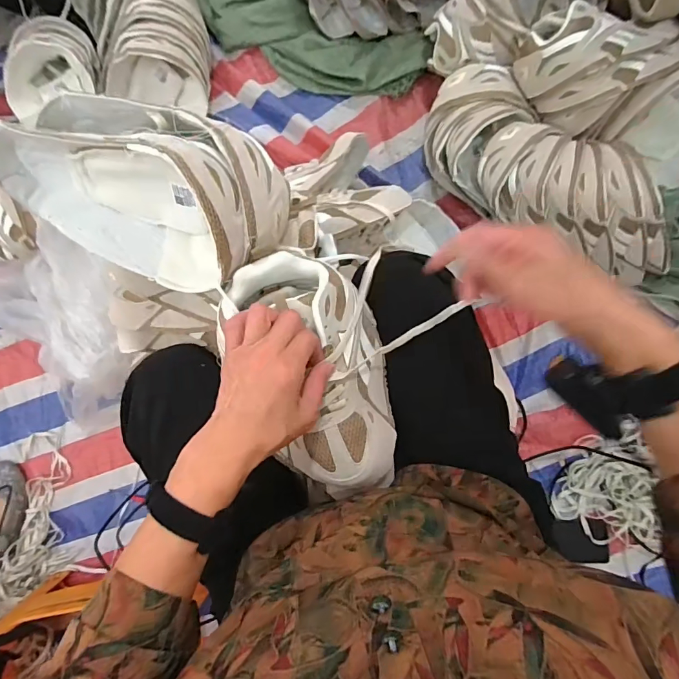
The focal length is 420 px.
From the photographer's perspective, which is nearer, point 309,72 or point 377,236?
point 377,236

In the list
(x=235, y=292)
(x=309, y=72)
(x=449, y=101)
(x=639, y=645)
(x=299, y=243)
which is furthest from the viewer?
(x=309, y=72)

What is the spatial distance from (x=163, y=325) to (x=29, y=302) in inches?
18.83

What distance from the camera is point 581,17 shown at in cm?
65.2

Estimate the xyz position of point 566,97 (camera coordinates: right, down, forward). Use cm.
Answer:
(34.4, -36.7, 68.9)

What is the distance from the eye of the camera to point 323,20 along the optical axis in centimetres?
89.3

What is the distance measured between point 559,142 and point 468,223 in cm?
20.5

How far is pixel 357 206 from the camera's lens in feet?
1.916

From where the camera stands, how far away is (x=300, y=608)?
232 mm

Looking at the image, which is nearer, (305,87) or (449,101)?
(449,101)

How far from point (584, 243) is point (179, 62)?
78.8cm

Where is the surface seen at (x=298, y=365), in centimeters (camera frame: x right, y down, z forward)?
(-3.4, 2.2, 33.8)

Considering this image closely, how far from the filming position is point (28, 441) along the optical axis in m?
0.857

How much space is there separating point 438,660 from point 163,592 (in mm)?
196

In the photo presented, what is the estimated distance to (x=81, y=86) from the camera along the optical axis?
83.6 centimetres

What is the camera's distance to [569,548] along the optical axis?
30.66 inches

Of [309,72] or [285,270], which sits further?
[309,72]

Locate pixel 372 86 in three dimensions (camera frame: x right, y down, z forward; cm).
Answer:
(6.0, -49.2, 85.9)

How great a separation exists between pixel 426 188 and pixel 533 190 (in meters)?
0.233

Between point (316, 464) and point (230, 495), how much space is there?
119mm

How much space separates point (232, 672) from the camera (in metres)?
0.196

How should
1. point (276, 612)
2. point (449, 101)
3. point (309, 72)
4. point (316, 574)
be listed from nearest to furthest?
point (276, 612), point (316, 574), point (449, 101), point (309, 72)

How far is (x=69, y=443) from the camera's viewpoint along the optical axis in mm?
856
